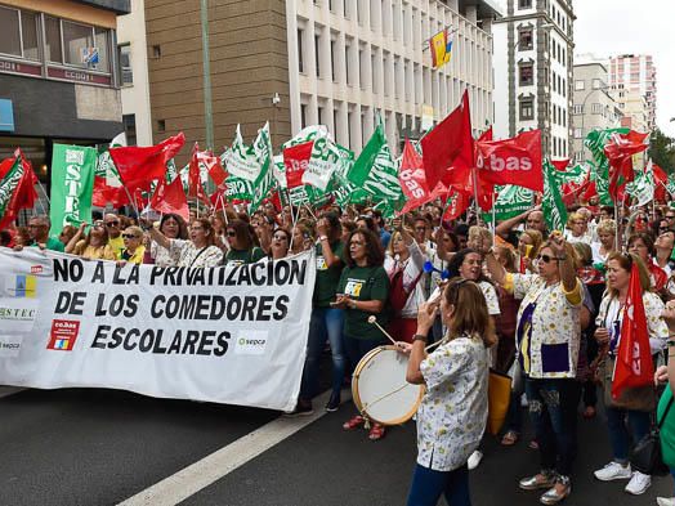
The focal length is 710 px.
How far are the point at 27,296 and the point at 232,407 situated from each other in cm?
247

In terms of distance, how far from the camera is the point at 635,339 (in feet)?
12.0

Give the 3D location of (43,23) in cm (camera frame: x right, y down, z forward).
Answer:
(-861, -672, 2104)

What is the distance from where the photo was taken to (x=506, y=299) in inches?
228

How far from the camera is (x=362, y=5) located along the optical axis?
1471 inches

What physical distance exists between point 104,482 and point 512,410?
3.15 metres

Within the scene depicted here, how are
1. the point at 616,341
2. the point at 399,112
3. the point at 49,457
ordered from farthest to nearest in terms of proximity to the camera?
1. the point at 399,112
2. the point at 49,457
3. the point at 616,341

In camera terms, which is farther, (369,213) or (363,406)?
(369,213)

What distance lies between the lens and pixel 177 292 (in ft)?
22.2

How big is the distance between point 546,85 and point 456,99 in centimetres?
2509

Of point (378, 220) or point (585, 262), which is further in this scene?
point (378, 220)

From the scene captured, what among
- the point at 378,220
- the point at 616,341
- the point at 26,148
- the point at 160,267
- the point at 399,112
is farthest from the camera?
the point at 399,112

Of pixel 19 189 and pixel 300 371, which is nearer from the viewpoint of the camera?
pixel 300 371

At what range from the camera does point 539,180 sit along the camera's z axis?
7.53 metres

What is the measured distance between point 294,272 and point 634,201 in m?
13.0

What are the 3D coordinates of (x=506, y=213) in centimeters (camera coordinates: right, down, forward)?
(212, -50, 883)

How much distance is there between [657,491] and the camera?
469 centimetres

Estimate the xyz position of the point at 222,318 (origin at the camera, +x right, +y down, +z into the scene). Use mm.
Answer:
(-1055, 602, 6538)

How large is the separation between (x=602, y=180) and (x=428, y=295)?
849 cm

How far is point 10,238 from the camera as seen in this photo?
9.47 metres

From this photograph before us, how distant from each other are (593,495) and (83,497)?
11.2ft

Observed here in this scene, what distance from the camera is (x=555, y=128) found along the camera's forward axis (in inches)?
2976

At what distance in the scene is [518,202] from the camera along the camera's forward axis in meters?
8.87
